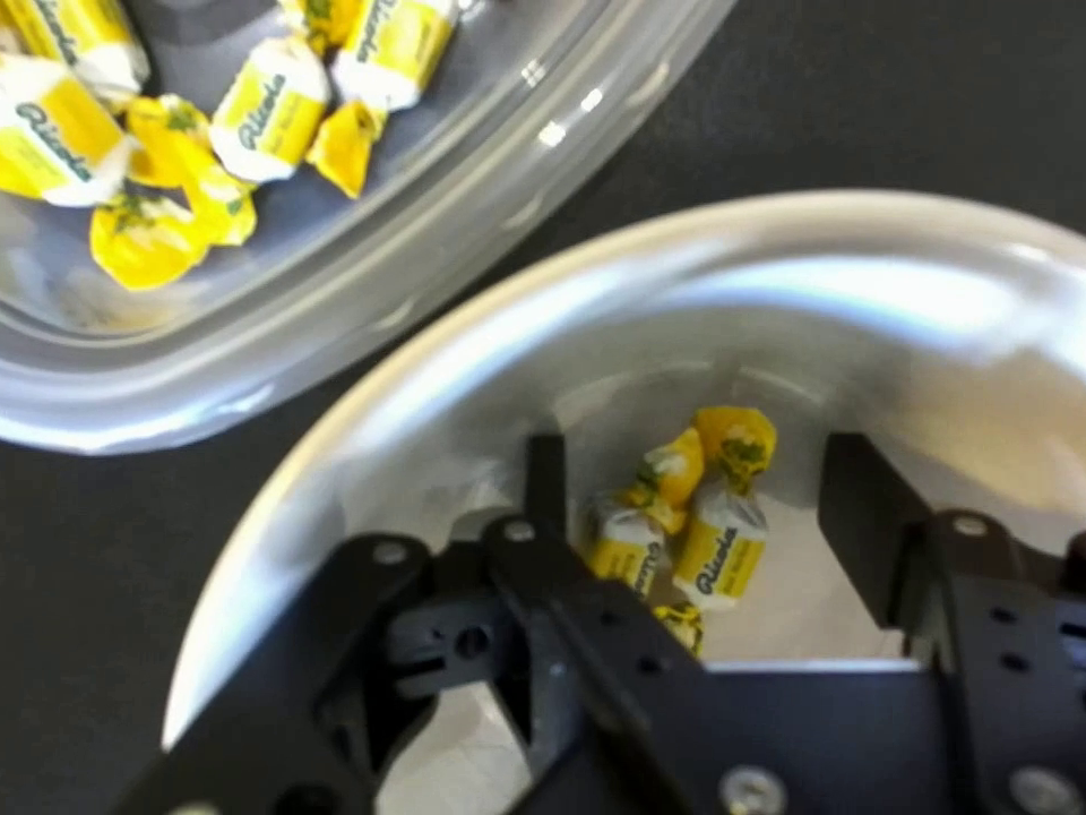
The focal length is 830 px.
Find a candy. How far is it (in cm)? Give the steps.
Location: (269, 111)
Edges: (235, 175), (310, 49)
Size in the image = √((310 − 235)² + (175 − 49)²) = 147 px
True size ≈ 2.5 cm
Depth = focal length × true size ÷ size in the image = 830 × 2.5 ÷ 147 = 14.1 cm
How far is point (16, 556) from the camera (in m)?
0.17
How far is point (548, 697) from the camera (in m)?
0.10
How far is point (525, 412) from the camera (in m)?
0.16
